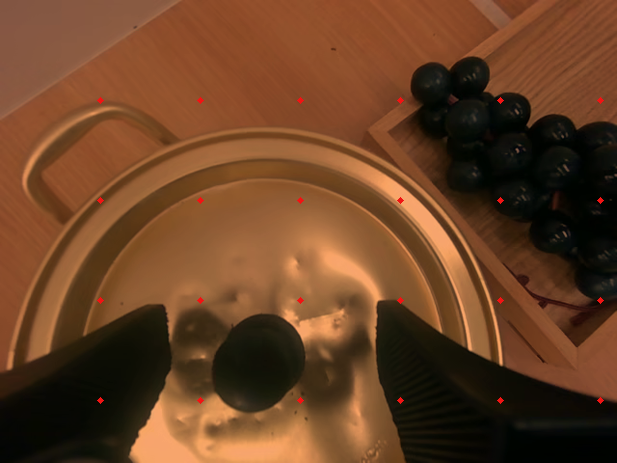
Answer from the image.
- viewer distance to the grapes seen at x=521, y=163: 17 cm.
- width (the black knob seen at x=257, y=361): 3 cm.
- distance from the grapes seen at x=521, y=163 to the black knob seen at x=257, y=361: 15 cm.
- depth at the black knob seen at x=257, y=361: 11 cm.
